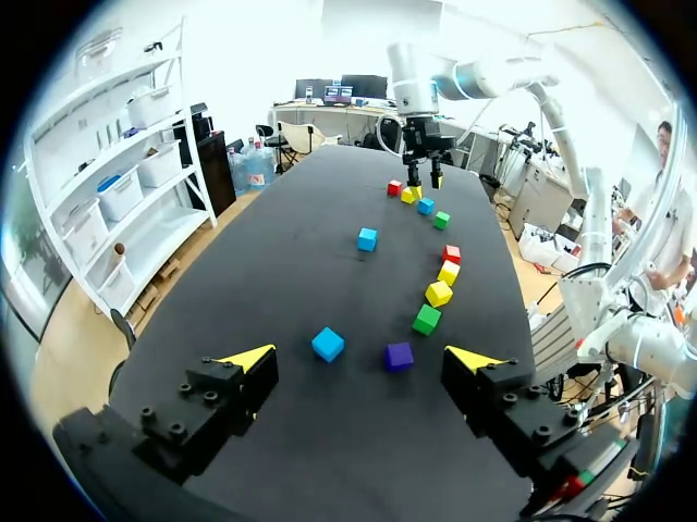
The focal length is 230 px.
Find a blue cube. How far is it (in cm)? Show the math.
Location: (327, 344)
Edge pixels: (317, 334), (338, 355)
Apparent size = sqrt((338 - 317)^2 + (355 - 334)^2) = 30 px
Actual size: about 3.8 cm
Distance = focal length * actual size / apparent size = 230 * 3.8 / 30 = 29.1 cm
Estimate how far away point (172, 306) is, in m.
0.311
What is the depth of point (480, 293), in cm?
39.4
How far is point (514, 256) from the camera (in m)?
1.715
